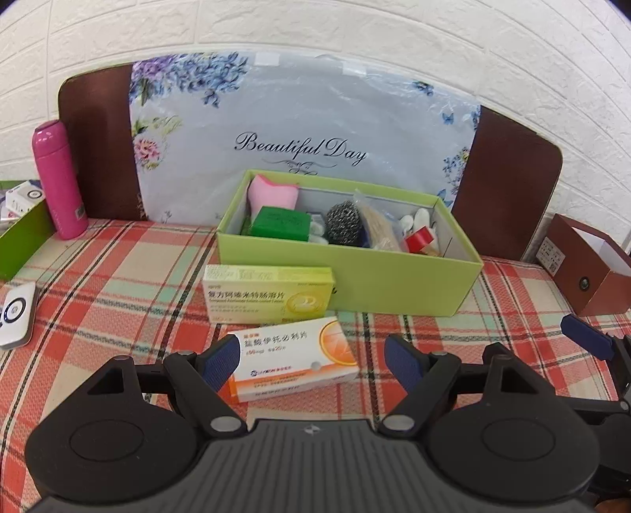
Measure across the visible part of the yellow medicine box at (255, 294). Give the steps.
Real span ≈ 11.9 cm
Opposite edges: (204, 293), (329, 296)
Span in the image = sqrt((329 - 204)^2 + (296 - 293)^2) = 125 px
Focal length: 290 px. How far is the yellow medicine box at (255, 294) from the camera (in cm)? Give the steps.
Depth = focal length * real span / span in the image = 290 * 11.9 / 125 = 27.6 cm
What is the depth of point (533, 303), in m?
0.375
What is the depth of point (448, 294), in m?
0.309
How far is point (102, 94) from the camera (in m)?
0.293
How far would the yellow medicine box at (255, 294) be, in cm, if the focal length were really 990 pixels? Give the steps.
Depth = focal length * real span / span in the image = 990 * 11.9 / 125 = 94.2 cm
